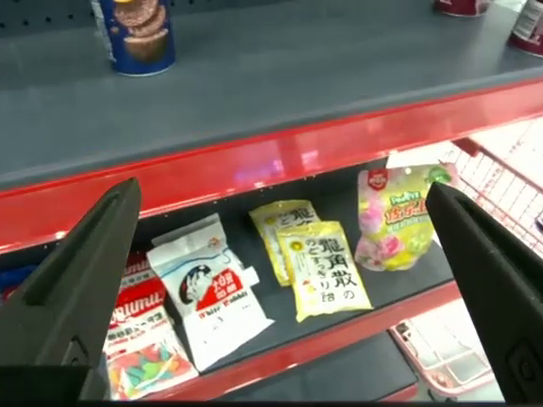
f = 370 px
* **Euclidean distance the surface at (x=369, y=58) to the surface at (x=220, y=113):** 18.0 centimetres
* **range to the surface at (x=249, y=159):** 28.1 centimetres
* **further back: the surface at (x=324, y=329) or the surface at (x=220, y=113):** the surface at (x=324, y=329)
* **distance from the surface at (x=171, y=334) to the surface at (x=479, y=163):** 58.1 centimetres
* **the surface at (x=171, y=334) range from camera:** 56.0 centimetres
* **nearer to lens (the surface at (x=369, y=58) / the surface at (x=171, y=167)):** the surface at (x=171, y=167)
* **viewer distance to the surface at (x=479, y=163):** 64.8 centimetres
